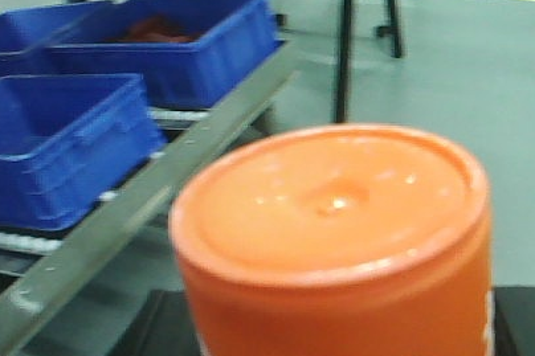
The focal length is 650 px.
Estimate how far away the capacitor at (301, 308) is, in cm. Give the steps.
Actual span ≈ 4.2 cm
Edge pixels: (190, 309), (493, 307)
Apparent span = √((493 - 190)² + (309 - 307)²) = 303 px
Depth = focal length × actual span / apparent span = 650 × 4.2 / 303 = 9.0 cm
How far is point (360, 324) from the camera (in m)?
0.08
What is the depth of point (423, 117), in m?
2.20
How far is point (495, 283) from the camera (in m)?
1.59
